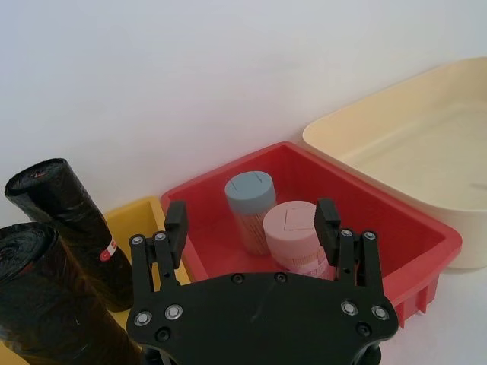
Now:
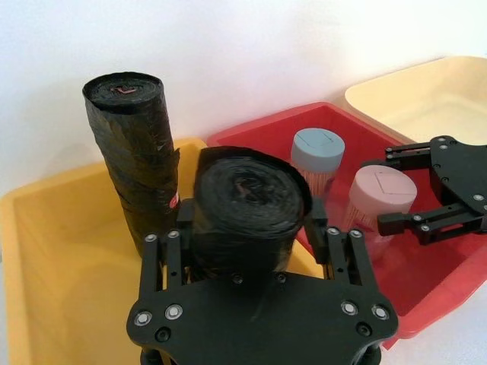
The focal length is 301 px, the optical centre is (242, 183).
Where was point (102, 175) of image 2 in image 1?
hidden
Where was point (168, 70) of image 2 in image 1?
[108, 146]
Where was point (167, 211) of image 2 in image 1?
[99, 263]
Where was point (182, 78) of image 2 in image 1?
[123, 150]
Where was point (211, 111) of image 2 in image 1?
[162, 171]
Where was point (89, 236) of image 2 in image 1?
hidden
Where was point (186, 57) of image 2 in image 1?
[122, 133]
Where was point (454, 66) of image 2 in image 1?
[457, 72]
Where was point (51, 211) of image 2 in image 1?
hidden
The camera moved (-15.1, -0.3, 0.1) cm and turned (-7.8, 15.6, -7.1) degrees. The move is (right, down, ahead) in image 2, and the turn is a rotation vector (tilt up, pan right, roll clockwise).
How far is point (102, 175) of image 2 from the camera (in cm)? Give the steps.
Same point in image 1: hidden, so can't triangulate
Depth ≈ 27.0 cm
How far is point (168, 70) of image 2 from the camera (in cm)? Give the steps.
Same point in image 1: (108, 146)
Lens distortion: small
Without the rotation = (108, 146) rotated by (7.8, -15.6, 7.1) degrees = (-4, 66)
Shift in x = -4 - 168 = -172 px
Pixels from centre = -4 - 242 = -246 px
Depth = (focal length * move right - pixels from centre * move ahead) / shift = (301 * (-15.1) - (-246) * 0.1) / (-172) = (-4545.1 - (-24.6)) / (-172) = -4520.5 / (-172) = 26.3 cm
